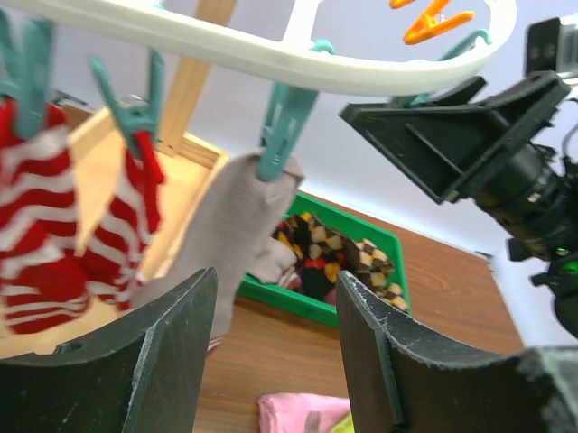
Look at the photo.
The spot at [134, 79] sits 66.3 cm from the camera.
The spot at [347, 92] is more remote from the camera than the spot at [379, 417] by 8.3 cm.
The camera is separated from the spot at [341, 84] by 15.6 cm.
Relative to the camera, the spot at [516, 35] sits at a depth of 61.5 cm.
In this image, the depth of the spot at [357, 377] is roughly 10.3 cm.
The spot at [161, 326] sits 8.6 cm from the camera.
